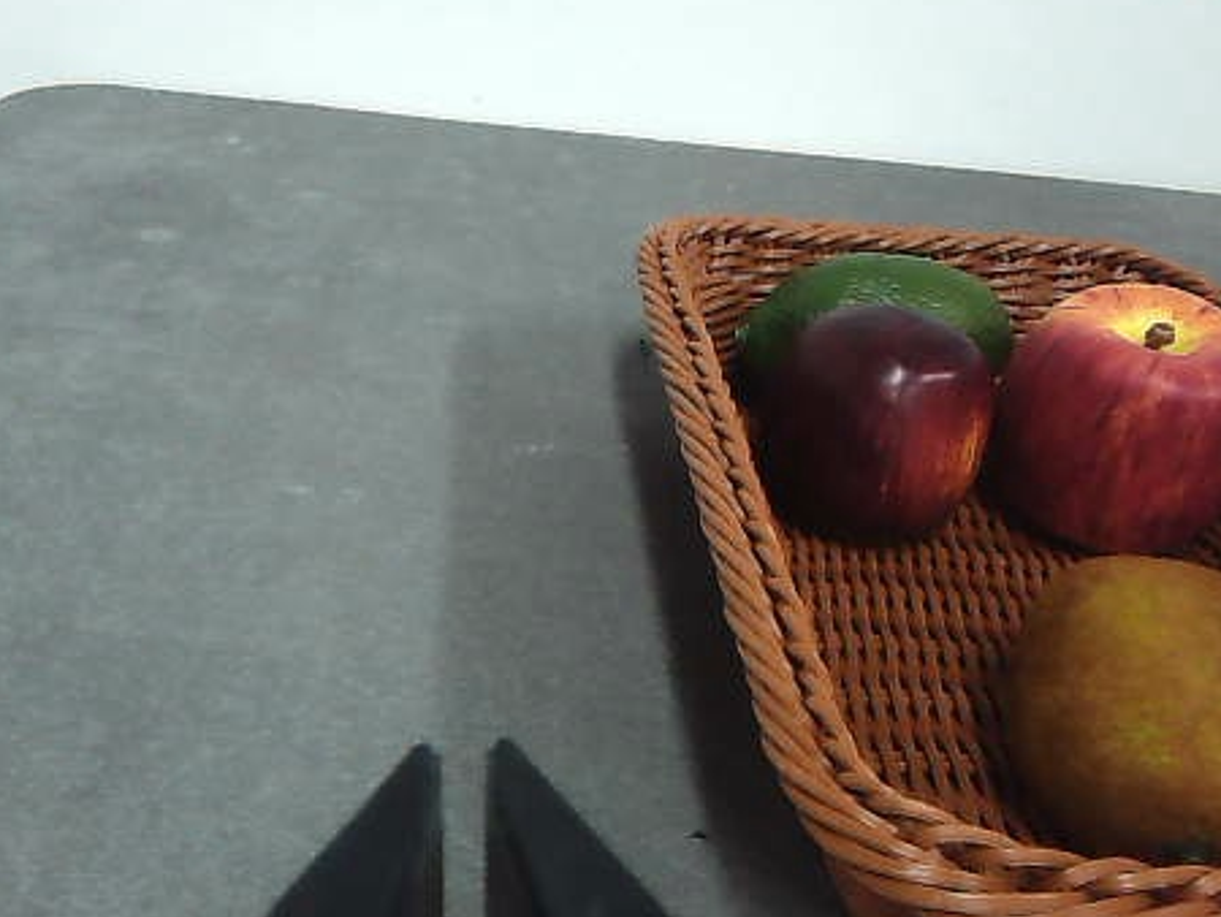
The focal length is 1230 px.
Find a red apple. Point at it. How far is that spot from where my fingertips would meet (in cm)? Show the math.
Where the fingertips would meet: at (475, 780), depth ~ 12.3 cm
Red apple: at (1135, 394), depth ~ 32.7 cm
Forward = object depth - fingertip depth = 32.7 - 12.3 = 20.4 cm
Right of the fingertips ~ 17.6 cm
Down from the fingertips ~ -5.3 cm
Straight-line distance = sqrt(forward**2 + right**2 + down**2) = sqrt(20.4**2 + 17.6**2 + (-5.3)**2) = 27.5 cm
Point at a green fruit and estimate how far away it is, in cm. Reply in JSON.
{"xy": [929, 286], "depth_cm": 38.6}
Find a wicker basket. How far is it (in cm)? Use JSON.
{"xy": [869, 647], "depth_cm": 31.8}
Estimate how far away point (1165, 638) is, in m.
0.254
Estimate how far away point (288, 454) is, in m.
0.393
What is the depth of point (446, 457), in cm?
40.0
